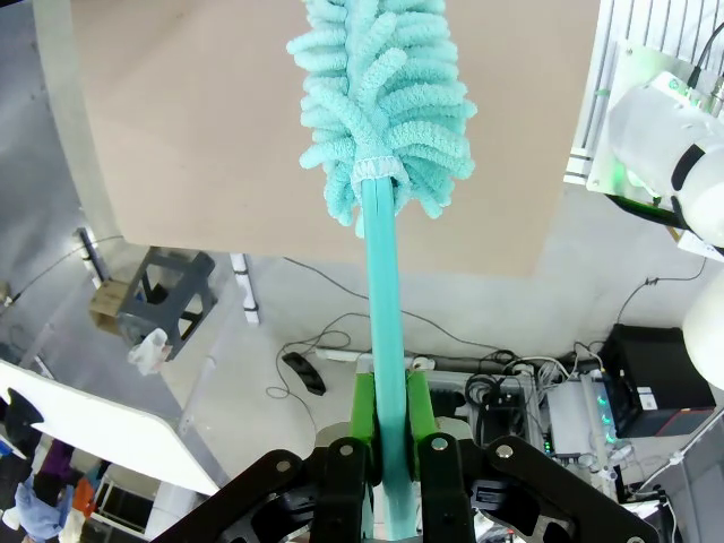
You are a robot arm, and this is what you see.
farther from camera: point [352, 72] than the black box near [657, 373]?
no

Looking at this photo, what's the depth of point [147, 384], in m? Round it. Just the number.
2.61

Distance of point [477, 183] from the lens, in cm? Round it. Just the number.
44

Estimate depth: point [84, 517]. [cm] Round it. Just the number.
363

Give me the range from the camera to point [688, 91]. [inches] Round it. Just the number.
15

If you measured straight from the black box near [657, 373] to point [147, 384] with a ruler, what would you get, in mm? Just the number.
3112

